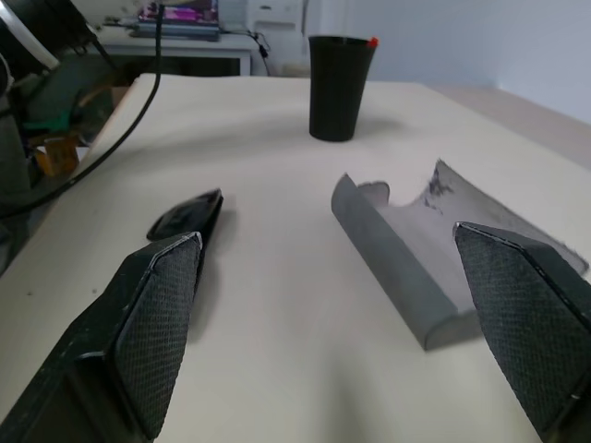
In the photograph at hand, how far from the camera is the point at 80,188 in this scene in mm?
331

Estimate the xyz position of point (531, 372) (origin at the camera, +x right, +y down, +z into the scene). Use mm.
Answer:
(46, 29, 70)

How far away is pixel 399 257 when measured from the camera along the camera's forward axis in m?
0.23

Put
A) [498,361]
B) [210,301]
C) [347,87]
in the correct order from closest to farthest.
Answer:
[498,361]
[210,301]
[347,87]

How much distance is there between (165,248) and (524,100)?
2.870 ft

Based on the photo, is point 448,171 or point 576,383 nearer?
point 576,383

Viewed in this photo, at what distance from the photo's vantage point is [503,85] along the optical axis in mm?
804

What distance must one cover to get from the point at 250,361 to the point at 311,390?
35 mm

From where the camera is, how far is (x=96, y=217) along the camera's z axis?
0.30 meters

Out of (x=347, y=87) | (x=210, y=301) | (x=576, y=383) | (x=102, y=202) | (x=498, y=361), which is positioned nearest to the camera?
(x=576, y=383)

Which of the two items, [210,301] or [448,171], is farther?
[448,171]

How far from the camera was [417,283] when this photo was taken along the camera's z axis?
215 mm

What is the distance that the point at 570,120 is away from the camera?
64.1 centimetres

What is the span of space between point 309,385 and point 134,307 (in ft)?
0.47

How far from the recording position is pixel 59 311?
0.21 m

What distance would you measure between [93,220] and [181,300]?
250 millimetres

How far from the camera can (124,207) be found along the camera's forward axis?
31.1cm

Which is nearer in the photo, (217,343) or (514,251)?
(514,251)

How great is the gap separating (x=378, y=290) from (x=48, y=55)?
0.30 m

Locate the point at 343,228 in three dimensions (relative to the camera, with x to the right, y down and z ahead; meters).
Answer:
(0.042, 0.006, 0.303)

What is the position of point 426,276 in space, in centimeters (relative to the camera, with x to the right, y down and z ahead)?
(7.8, 3.3, 21.5)

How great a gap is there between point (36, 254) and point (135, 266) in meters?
0.24

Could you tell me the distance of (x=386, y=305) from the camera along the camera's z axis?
234 millimetres
